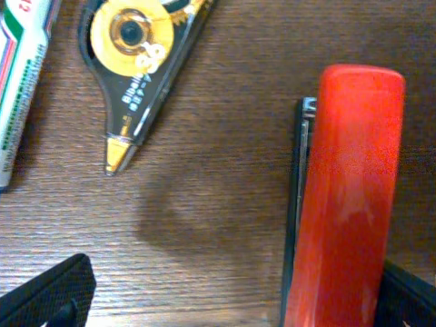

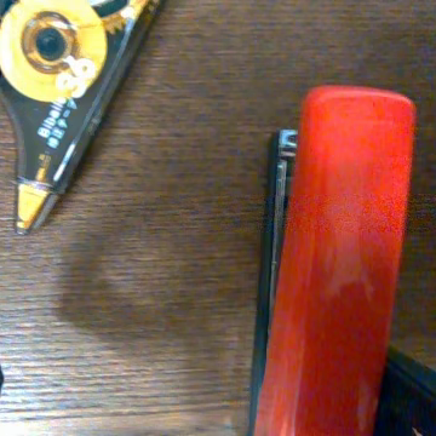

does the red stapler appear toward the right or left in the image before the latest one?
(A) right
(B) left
A
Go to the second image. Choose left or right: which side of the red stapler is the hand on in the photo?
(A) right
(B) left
B
